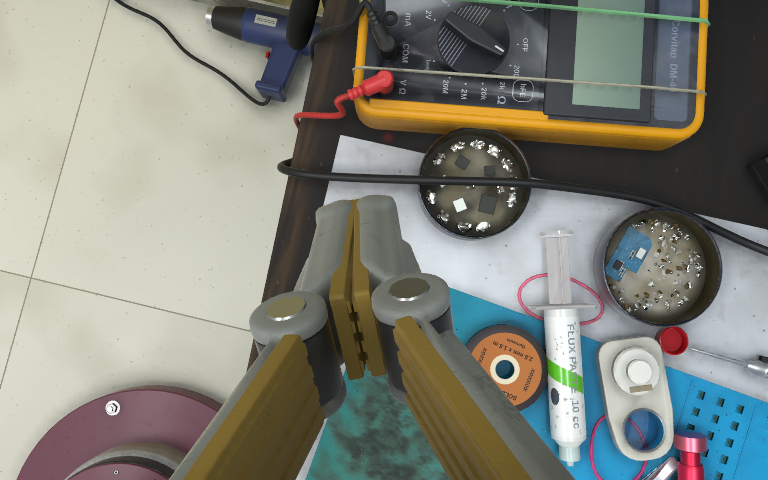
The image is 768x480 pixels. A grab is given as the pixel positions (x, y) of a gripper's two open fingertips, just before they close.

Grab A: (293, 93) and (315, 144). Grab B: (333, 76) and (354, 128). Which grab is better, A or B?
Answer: B

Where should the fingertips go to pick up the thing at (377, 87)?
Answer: [[353, 68], [376, 120]]

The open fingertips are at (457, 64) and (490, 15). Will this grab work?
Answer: Yes

